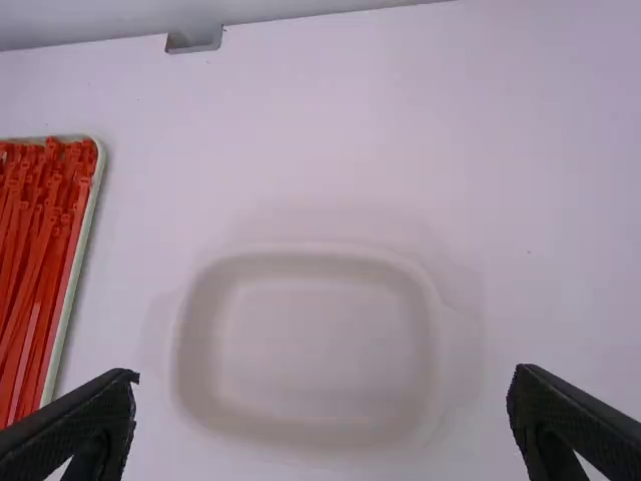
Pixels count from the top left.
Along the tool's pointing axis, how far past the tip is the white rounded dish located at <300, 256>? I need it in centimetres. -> 19.2 centimetres
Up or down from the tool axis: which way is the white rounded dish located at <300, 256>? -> down
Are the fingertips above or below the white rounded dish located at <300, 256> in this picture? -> below
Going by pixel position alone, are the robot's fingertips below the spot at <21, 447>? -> no
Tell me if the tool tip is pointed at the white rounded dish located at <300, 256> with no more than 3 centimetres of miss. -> no
